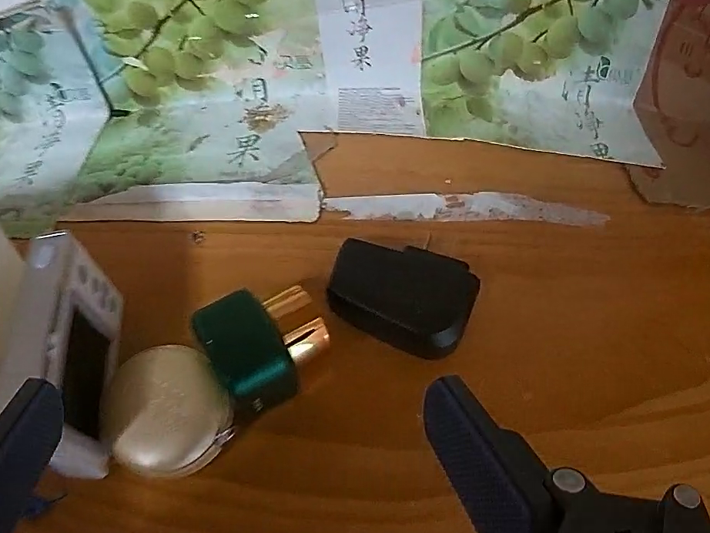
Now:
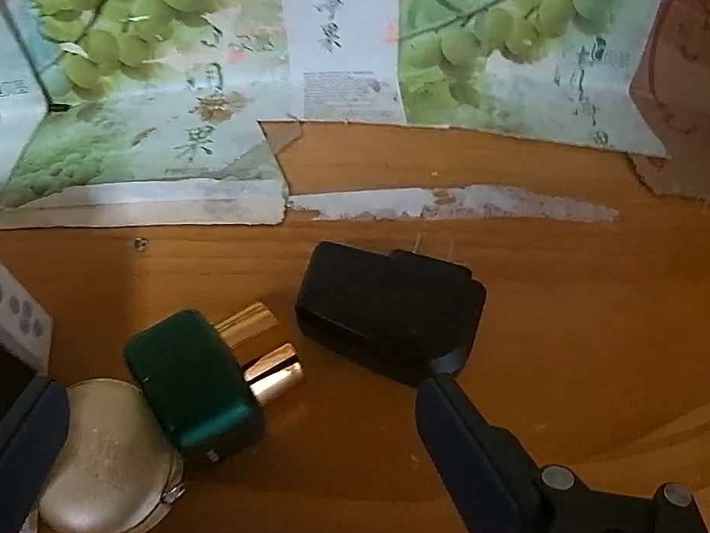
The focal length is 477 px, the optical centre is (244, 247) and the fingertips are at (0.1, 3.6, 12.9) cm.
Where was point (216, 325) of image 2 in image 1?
[263, 302]
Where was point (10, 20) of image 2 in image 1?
[76, 36]
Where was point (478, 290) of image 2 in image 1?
[474, 281]
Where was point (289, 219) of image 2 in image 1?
[323, 217]
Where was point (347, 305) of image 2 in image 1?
[367, 290]
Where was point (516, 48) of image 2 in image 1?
[526, 68]
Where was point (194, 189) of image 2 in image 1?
[243, 191]
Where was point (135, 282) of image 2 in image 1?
[193, 267]
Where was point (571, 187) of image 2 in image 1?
[568, 195]
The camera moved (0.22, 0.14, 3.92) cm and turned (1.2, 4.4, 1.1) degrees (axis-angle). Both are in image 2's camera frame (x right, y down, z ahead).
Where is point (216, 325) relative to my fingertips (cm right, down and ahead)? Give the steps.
In image 1: (263, 302)
Lens distortion: small
With the camera's turn undone = (263, 302) rotated by (-1.2, -4.4, -1.1) degrees = (228, 312)
Disparity in y = 312 − 325 = -13 px
Pixels from centre = 312 − 247 = 65 px
Depth = (focal length × move down − pixels from centre × move ahead) / disparity = (477 × 0.14 − 65 × 3.92) / (-13) = (66.78 − 254.8) / (-13) = -188.02 / (-13) = 14.5 cm
Right of the camera = (x − centre x) × depth / focal length = (216 − 244) × 14.5 / 477 = -0.9 cm
Down from the camera = (y − centre y) × depth / focal length = (325 − 247) × 14.5 / 477 = 2.4 cm
From the fingertips = (right, down, depth) − fingertips = (-0.9, 2.4, 14.5) − (0.1, 3.6, 12.9) = (-1.0, -1.2, 1.6) cm
Between the fingers? no
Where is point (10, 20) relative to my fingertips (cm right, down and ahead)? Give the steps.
In image 1: (76, 36)
Lens distortion: too large to triangulate
Depth by eye ≈ 22.5 cm
Right of the camera ≈ -13.3 cm
Down from the camera ≈ -12.9 cm
From the fingertips = (right, down, depth) − fingertips = (-13.3, -12.9, 22.5) − (0.1, 3.6, 12.9) = (-13.4, -16.5, 9.6) cm
Between the fingers? no
